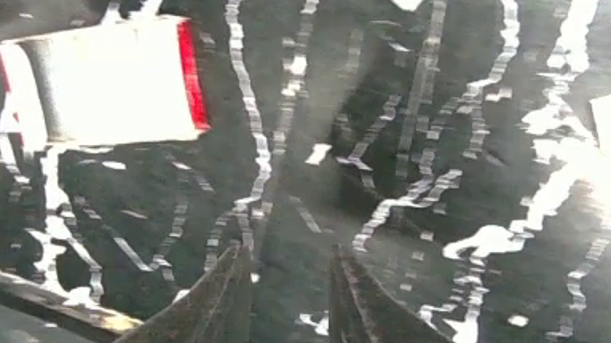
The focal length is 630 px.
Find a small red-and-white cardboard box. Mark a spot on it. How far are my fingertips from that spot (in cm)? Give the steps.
Where the fingertips would meet: at (288, 265), depth ≈ 14.9 cm
Small red-and-white cardboard box: at (118, 83), depth ≈ 21.3 cm
Ahead = object depth - fingertip depth = 21.3 - 14.9 = 6.4 cm
Right of the fingertips ≈ -5.8 cm
Down from the fingertips ≈ -5.3 cm
Straight-line distance = √(ahead² + right² + down²) = √(6.4² + (-5.8)² + (-5.3)²) = 10.1 cm
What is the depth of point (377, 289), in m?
0.114
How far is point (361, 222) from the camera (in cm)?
21.2
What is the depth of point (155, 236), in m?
0.236
